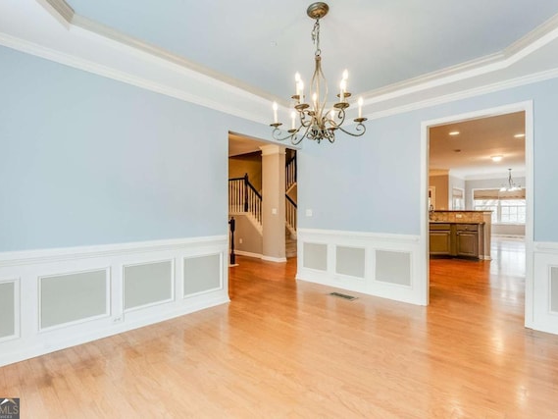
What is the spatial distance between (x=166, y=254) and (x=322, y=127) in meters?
2.27

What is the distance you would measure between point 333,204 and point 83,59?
3773mm

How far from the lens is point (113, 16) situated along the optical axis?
2323 millimetres

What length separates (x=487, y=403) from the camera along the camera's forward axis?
2.01m

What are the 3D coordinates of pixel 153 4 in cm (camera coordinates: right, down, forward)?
(-95, -154, 221)

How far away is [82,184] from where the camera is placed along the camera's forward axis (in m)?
2.80

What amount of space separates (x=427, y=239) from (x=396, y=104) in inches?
73.8

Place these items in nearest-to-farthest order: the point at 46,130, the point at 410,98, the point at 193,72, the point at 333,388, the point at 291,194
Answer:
the point at 333,388 < the point at 46,130 < the point at 193,72 < the point at 410,98 < the point at 291,194

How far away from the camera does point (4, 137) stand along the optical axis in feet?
7.82

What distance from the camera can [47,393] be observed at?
6.65 ft

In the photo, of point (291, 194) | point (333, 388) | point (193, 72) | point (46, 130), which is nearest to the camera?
point (333, 388)

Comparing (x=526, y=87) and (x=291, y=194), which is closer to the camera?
(x=526, y=87)

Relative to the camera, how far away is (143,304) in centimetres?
325

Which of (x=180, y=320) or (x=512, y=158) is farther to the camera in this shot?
(x=512, y=158)

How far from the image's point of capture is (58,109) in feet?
8.74

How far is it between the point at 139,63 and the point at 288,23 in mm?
1530

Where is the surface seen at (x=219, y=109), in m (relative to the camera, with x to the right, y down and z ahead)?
(-0.81, -1.35, 4.00)

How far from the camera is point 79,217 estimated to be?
278 centimetres

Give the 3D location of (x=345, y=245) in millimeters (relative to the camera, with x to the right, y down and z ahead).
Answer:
(1067, 584, 4810)

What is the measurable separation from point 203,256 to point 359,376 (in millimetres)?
2313

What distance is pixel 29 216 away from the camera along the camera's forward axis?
250 centimetres

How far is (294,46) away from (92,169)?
90.1 inches
